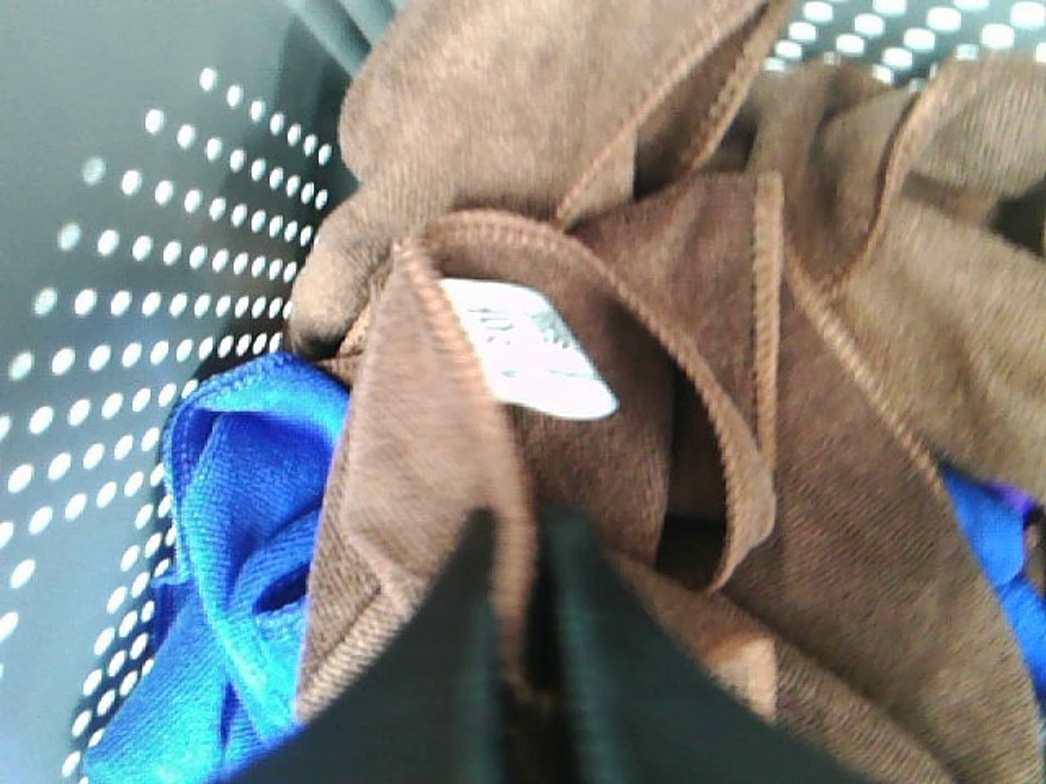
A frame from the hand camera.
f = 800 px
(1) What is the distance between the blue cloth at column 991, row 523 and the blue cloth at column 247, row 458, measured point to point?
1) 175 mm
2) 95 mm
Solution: 1
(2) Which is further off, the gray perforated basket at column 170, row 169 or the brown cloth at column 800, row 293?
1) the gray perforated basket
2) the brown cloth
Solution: 2
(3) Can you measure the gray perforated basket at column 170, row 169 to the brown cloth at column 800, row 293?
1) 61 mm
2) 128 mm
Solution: 2
